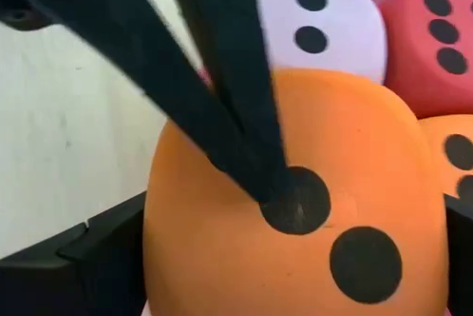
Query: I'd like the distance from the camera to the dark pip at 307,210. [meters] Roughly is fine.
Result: 0.08 m
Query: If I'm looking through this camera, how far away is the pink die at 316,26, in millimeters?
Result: 146 mm
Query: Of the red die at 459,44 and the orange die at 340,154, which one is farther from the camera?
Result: the red die
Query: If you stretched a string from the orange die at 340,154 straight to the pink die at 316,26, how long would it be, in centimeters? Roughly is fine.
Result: 9 cm
